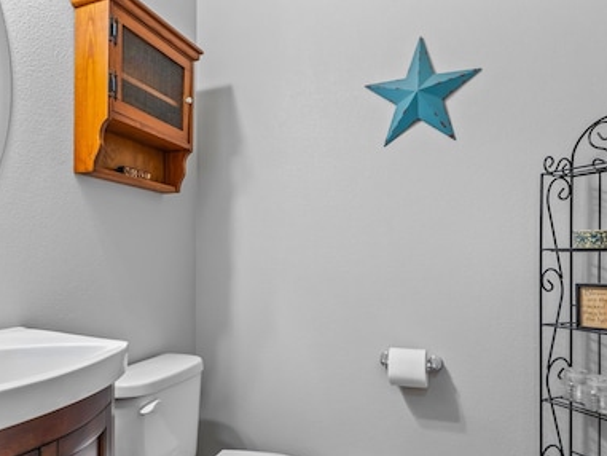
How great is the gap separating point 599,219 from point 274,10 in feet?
4.58

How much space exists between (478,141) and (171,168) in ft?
3.60

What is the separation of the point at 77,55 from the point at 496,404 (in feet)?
5.66

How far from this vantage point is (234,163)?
2.06 metres

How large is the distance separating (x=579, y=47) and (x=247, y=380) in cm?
164

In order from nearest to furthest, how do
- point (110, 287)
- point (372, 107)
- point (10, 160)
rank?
1. point (10, 160)
2. point (110, 287)
3. point (372, 107)

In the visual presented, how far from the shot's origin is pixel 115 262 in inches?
62.3

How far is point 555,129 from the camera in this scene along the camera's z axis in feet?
5.47

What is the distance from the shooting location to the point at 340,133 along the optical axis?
1.91m

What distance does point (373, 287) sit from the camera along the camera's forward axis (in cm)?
183

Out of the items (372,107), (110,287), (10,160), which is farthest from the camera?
(372,107)

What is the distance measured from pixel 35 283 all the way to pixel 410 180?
1.27 meters

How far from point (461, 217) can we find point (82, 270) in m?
1.26

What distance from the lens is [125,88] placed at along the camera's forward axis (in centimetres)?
150

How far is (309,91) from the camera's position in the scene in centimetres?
196

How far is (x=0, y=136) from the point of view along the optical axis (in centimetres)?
122

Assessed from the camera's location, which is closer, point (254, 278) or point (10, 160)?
point (10, 160)

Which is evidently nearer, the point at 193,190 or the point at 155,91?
the point at 155,91

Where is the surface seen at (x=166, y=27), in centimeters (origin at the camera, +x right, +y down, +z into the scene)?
(-47, -67, 168)

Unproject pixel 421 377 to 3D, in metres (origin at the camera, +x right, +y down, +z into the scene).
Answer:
(0.39, 0.50, 1.66)

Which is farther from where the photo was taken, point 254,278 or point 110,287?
point 254,278

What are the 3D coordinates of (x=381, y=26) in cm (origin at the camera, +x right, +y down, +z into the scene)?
(28, -73, 189)

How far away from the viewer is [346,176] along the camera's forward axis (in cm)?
189
